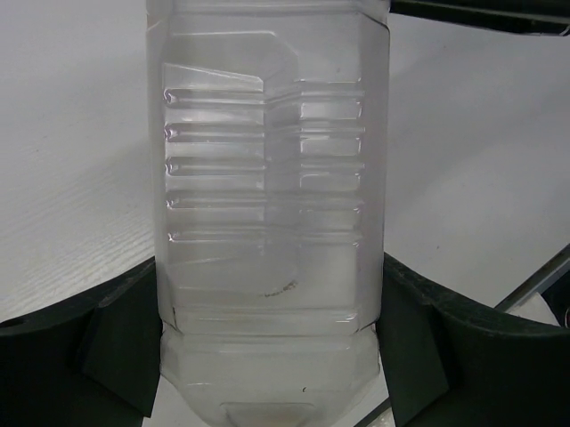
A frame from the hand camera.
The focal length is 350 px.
> Not the pixel distance, the real one: how far is the point at (x=72, y=195) from the point at (x=64, y=142)?
A: 6.1 inches B: 1.6 inches C: 3.1 inches D: 12.1 inches
B
> Not the pixel distance, the real one: how far is the point at (x=281, y=69) from the point at (x=321, y=44)?
0.6 inches
> Not the pixel distance, the real one: how far is the point at (x=466, y=314) from the point at (x=422, y=267)?
A: 9.7 inches B: 1.4 inches C: 5.1 inches D: 2.7 inches
A
> Let me know the depth of the point at (x=321, y=44).
A: 7.8 inches B: 4.1 inches C: 2.2 inches
B
